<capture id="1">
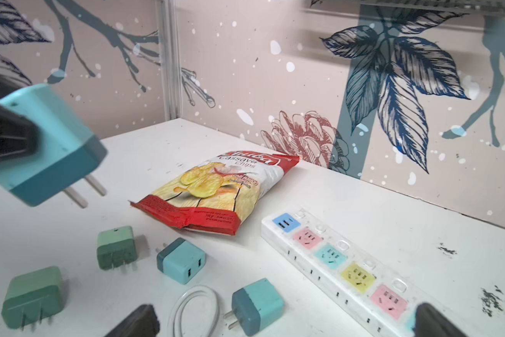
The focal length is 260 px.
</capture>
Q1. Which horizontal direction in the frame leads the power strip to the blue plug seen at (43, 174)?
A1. left

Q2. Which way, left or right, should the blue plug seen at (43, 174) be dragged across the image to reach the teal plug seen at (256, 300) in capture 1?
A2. right

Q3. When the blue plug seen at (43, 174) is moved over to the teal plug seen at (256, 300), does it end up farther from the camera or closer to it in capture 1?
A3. farther

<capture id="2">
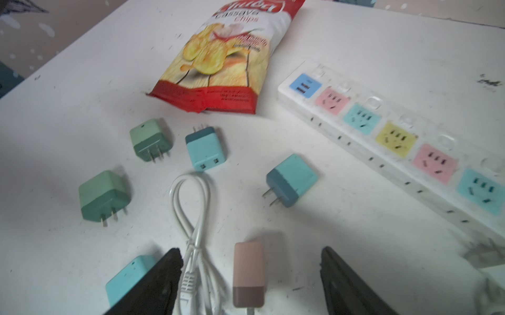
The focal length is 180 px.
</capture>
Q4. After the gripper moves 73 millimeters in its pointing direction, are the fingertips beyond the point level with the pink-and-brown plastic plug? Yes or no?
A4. yes

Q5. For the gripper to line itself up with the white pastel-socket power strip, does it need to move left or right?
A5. right

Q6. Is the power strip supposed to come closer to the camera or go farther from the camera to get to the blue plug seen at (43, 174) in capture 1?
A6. closer

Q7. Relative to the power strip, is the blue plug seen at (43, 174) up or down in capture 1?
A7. up

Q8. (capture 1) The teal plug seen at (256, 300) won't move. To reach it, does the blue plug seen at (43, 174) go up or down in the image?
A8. down

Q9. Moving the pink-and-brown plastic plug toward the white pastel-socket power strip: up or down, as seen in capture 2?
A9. up

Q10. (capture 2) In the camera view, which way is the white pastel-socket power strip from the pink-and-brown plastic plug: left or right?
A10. right

